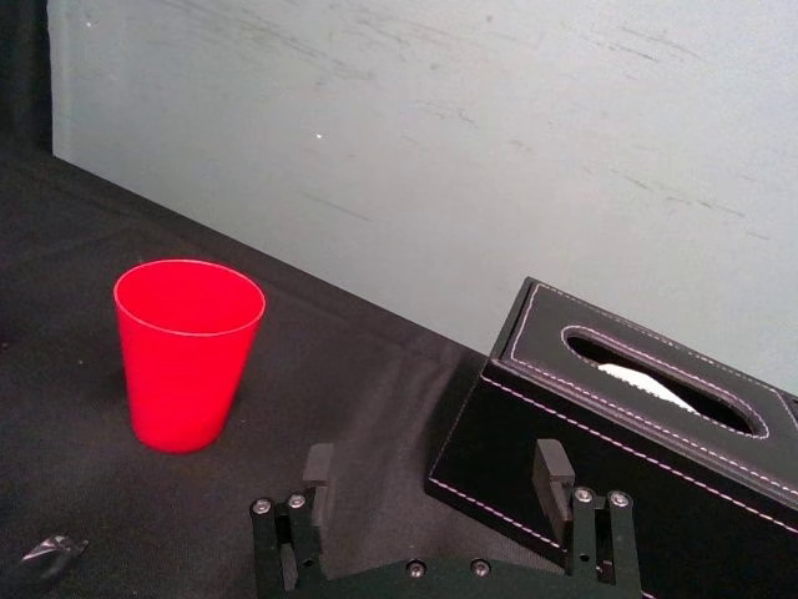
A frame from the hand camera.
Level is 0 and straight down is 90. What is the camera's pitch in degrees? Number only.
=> 28
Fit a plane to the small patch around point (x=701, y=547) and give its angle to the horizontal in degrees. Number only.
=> 90
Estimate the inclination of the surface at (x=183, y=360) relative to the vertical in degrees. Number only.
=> 6
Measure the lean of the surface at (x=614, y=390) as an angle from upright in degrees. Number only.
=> 89
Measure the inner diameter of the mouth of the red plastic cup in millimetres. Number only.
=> 62
